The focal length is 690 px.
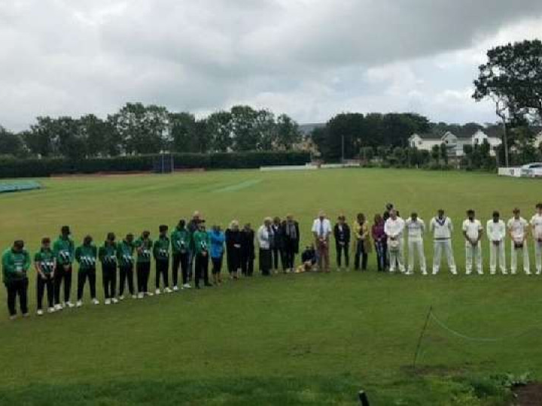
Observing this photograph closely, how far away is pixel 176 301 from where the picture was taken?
16697 mm

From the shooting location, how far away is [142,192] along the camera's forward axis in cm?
5859

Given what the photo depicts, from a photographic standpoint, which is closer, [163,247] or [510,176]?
[163,247]

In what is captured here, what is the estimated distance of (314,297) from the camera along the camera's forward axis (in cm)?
1643

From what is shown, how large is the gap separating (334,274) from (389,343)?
24.4ft

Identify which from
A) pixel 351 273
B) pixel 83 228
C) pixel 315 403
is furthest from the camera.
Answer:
pixel 83 228

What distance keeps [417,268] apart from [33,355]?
11.4 meters

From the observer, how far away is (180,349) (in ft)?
40.4

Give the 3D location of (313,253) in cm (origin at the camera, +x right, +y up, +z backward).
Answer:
(130, -155, -2086)

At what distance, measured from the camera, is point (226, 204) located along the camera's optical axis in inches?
1686

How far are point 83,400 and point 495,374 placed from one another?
569 centimetres

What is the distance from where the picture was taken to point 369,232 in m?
20.1

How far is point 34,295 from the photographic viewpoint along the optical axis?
18333 mm

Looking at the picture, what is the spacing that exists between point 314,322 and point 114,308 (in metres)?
5.13

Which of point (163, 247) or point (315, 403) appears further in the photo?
point (163, 247)

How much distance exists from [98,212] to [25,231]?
8.25 m

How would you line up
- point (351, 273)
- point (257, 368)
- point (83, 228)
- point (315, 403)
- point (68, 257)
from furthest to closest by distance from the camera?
point (83, 228) → point (351, 273) → point (68, 257) → point (257, 368) → point (315, 403)

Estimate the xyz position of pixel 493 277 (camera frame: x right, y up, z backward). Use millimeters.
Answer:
(5851, -1951, -17858)

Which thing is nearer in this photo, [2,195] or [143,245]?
[143,245]

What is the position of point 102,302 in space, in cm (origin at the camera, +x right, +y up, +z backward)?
(-416, -246, -1706)

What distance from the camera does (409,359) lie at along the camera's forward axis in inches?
433

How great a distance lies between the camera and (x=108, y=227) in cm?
3300

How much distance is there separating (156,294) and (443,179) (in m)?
51.3
